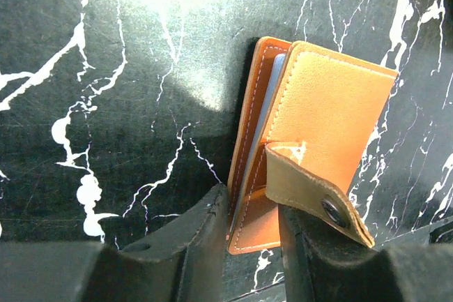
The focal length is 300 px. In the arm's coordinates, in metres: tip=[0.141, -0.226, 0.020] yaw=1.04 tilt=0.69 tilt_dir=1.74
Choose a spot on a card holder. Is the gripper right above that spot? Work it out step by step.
Card holder: at (309, 118)
Where the gripper would land: (251, 191)
Error right in the picture: about 0.020 m
Error up in the picture: about 0.039 m
Picture right, in the arm's axes = (cos(yaw), sin(yaw)) = (cos(1.04), sin(1.04)) = (0.506, 0.862)
Picture up, in the arm's axes = (-sin(yaw), cos(yaw)) = (-0.862, 0.506)
Move = error right * picture right + error up * picture up = 0.020 * (0.506, 0.862) + 0.039 * (-0.862, 0.506) = (-0.023, 0.037) m
New position = tip + move = (0.141, -0.226) + (-0.023, 0.037) = (0.118, -0.189) m
Length of the move = sqrt((-0.023)^2 + 0.037^2) = 0.044 m
Lined up (within 0.02 m)? 0.044 >= 0.02, so no
